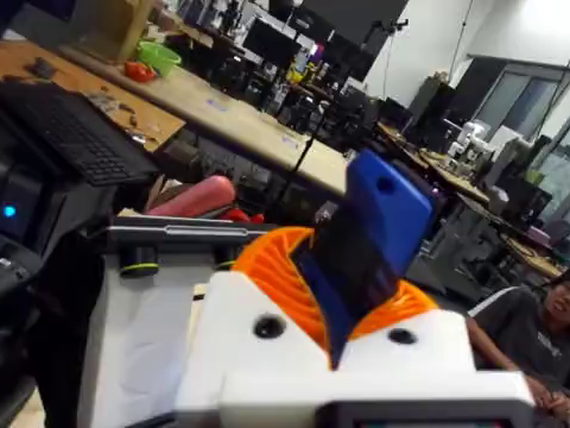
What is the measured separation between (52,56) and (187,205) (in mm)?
1271

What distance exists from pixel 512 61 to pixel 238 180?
540.2 centimetres

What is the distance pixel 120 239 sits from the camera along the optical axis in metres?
0.233

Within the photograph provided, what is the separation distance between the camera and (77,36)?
7.865 feet

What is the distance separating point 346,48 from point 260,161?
3.455m

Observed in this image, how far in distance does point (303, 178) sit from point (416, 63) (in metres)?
5.731

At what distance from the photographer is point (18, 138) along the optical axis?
97.6 cm

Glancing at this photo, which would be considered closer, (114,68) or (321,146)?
(114,68)

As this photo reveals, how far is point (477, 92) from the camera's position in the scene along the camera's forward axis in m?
6.747

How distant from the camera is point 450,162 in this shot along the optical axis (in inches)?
190.98

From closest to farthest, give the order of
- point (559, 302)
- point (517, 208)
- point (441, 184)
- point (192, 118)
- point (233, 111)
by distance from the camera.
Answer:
point (559, 302) < point (192, 118) < point (233, 111) < point (517, 208) < point (441, 184)

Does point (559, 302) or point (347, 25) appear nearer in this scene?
point (559, 302)

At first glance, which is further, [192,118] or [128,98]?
[192,118]

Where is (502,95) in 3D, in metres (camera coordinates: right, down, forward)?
(3.310, -1.800, 6.340)

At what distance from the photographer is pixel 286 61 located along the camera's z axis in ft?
15.727

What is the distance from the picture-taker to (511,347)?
5.844 feet

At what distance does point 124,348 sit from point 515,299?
1.987m

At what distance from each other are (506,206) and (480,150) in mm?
1107

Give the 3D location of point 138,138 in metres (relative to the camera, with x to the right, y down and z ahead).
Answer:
(-0.510, -0.265, 1.564)

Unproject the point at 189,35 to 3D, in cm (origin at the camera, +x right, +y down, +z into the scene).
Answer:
(-83.7, -158.1, 389.2)

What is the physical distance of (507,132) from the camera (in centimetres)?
587.6

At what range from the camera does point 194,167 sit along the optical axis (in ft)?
9.864

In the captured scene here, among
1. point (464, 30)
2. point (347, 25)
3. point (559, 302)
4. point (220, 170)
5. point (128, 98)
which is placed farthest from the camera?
point (464, 30)
